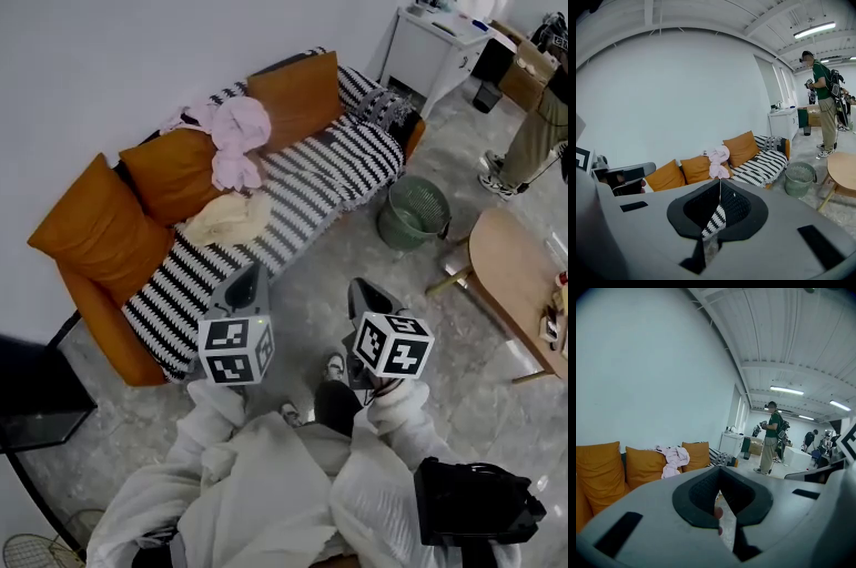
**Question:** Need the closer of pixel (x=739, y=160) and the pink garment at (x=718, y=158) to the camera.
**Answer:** The pink garment at (x=718, y=158).

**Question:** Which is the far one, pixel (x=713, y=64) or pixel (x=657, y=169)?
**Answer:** Pixel (x=713, y=64).

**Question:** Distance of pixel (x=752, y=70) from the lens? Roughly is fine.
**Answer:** 137 centimetres.

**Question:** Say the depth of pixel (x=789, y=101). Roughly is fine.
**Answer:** 240 centimetres.

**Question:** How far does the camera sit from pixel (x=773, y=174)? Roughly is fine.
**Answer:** 70 centimetres.

